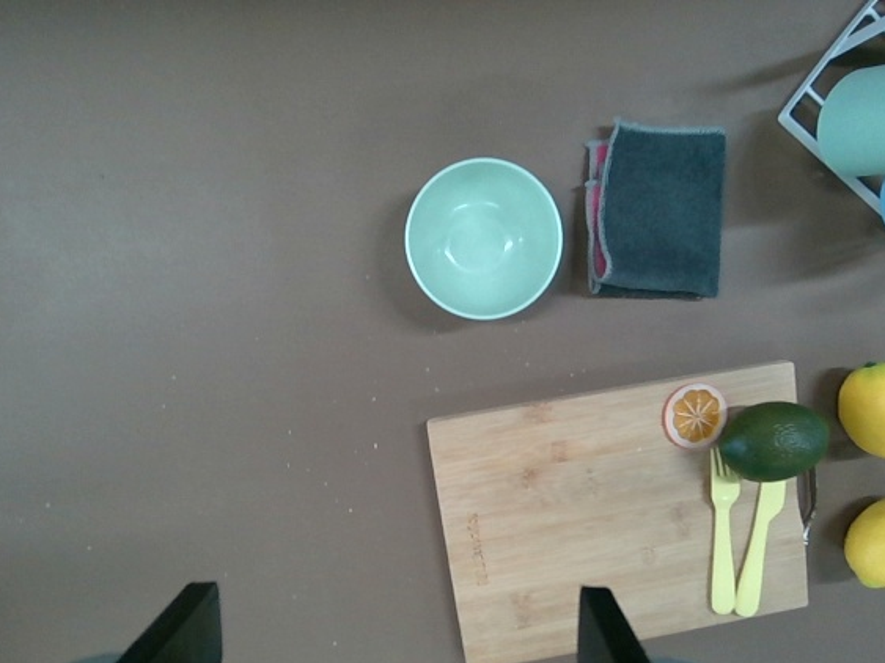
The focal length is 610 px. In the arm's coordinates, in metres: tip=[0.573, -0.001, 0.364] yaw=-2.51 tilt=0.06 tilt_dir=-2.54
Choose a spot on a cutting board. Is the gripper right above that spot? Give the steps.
Cutting board: at (565, 494)
Going straight down, the gripper lands at: (404, 399)
Gap right in the image ≈ 0.139 m
Gap up in the image ≈ -0.086 m
Image right, in the arm's axes = (cos(yaw), sin(yaw)) = (cos(-2.51), sin(-2.51)) = (-0.807, -0.590)
Image up, in the arm's axes = (-sin(yaw), cos(yaw)) = (0.590, -0.807)
Move = gap right * image right + gap up * image up = 0.139 * (-0.807, -0.590) + (-0.086) * (0.590, -0.807) = (-0.163, -0.013) m
Target = tip + move = (0.573, -0.001) + (-0.163, -0.013) = (0.410, -0.014) m
Distance to move = sqrt((-0.163)^2 + (-0.013)^2) = 0.164 m
Lined up (within 0.02 m)? 0.164 >= 0.02, so no
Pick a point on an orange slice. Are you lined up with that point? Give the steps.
Orange slice: at (695, 417)
Going straight down, the gripper lands at: (404, 399)
Gap right in the image ≈ 0.253 m
Gap up in the image ≈ -0.019 m
Image right, in the arm's axes = (cos(yaw), sin(yaw)) = (cos(-2.51), sin(-2.51)) = (-0.807, -0.590)
Image up, in the arm's axes = (-sin(yaw), cos(yaw)) = (0.590, -0.807)
Move = gap right * image right + gap up * image up = 0.253 * (-0.807, -0.590) + (-0.019) * (0.590, -0.807) = (-0.215, -0.134) m
Target = tip + move = (0.573, -0.001) + (-0.215, -0.134) = (0.358, -0.135) m
Distance to move = sqrt((-0.215)^2 + (-0.134)^2) = 0.253 m
Lined up (within 0.02 m)? 0.253 >= 0.02, so no
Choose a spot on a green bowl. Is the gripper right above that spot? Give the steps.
Green bowl: at (484, 234)
Going straight down, the gripper lands at: (404, 399)
Gap right in the image ≈ 0.068 m
Gap up in the image ≈ 0.137 m
Image right, in the arm's axes = (cos(yaw), sin(yaw)) = (cos(-2.51), sin(-2.51)) = (-0.807, -0.590)
Image up, in the arm's axes = (-sin(yaw), cos(yaw)) = (0.590, -0.807)
Move = gap right * image right + gap up * image up = 0.068 * (-0.807, -0.590) + 0.137 * (0.590, -0.807) = (0.026, -0.151) m
Target = tip + move = (0.573, -0.001) + (0.026, -0.151) = (0.599, -0.152) m
Distance to move = sqrt(0.026^2 + (-0.151)^2) = 0.153 m
Lined up (within 0.02 m)? 0.153 >= 0.02, so no
